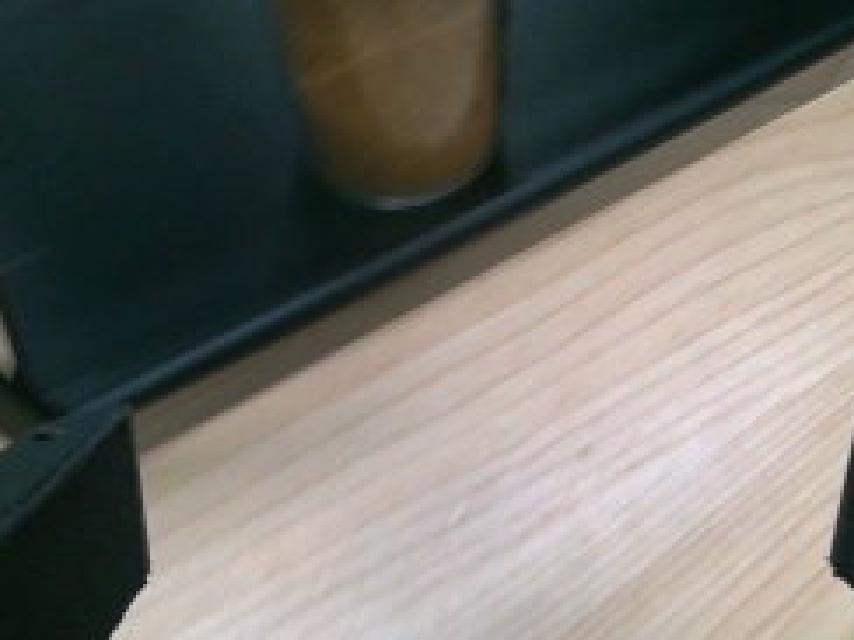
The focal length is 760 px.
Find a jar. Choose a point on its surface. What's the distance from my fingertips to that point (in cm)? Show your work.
Where the fingertips would meet: pixel (470, 439), depth ≈ 11.4 cm
Jar: pixel (393, 75), depth ≈ 16.8 cm
Forward = object depth − fingertip depth = 16.8 − 11.4 = 5.4 cm
Right of the fingertips ≈ -1.2 cm
Down from the fingertips ≈ -7.7 cm
Straight-line distance = √(forward² + right² + down²) = √(5.4² + (-1.2)² + (-7.7)²) = 9.5 cm
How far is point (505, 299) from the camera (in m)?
0.18
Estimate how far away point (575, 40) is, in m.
0.21
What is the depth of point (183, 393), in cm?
17.5
